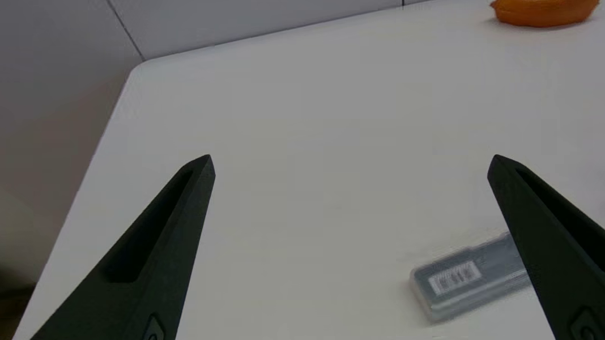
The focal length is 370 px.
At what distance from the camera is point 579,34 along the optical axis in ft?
1.335

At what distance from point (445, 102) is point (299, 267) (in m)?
0.232

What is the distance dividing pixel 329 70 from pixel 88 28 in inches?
14.06

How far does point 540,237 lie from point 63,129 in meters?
0.762

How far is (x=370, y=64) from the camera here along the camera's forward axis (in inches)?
17.76

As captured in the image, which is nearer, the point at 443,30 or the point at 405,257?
the point at 405,257

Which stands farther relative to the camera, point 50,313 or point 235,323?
point 50,313

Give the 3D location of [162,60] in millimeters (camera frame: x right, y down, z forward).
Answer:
(-209, -165, 570)

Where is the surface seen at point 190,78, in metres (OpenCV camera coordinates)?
(-0.152, -0.124, 0.515)

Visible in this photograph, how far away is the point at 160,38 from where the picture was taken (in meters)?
0.562

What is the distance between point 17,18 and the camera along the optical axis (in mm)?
534

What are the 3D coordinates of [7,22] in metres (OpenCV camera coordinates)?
(-0.405, -0.202, 0.538)

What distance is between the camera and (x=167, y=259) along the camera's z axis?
0.083 m

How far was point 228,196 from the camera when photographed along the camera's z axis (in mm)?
355

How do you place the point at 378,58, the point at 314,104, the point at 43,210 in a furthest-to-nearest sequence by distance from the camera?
the point at 43,210 > the point at 378,58 > the point at 314,104

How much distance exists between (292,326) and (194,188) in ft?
0.620

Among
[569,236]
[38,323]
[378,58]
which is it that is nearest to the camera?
[569,236]

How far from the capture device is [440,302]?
0.754 ft

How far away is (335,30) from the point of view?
0.525m

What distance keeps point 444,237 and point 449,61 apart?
24.0cm

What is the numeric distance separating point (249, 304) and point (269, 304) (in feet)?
0.053

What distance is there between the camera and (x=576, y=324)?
0.242ft

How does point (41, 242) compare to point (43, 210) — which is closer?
point (43, 210)
